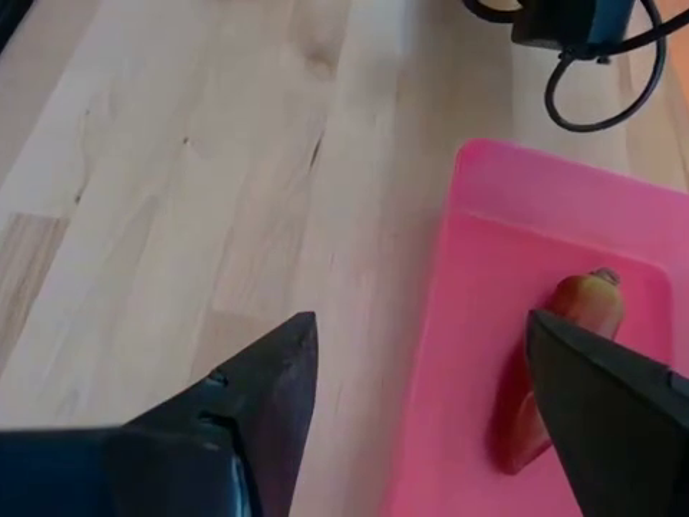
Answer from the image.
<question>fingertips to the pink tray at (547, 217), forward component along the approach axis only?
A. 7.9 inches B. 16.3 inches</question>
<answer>A</answer>
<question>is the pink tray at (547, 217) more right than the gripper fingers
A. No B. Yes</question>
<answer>B</answer>
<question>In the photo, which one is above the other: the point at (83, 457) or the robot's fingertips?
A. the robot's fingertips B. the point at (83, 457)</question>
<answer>A</answer>
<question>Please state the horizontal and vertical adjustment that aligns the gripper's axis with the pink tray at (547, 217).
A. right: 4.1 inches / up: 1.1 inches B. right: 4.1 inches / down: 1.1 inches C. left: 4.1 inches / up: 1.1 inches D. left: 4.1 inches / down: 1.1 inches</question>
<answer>B</answer>
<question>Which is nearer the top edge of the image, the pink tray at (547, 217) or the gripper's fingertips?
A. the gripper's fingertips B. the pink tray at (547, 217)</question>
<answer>B</answer>
